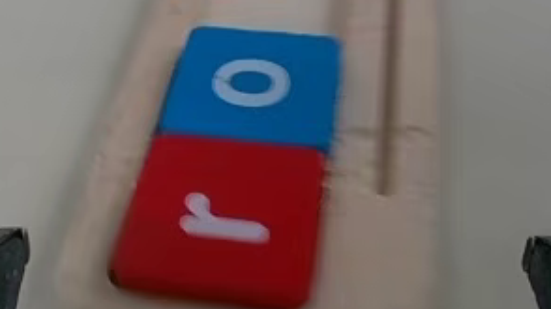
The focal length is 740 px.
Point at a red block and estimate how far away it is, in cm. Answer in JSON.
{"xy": [220, 227], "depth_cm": 12.1}
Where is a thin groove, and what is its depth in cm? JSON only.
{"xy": [390, 51], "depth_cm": 15.8}
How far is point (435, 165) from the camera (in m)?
0.14
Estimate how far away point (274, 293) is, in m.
0.11
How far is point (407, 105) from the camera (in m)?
0.14
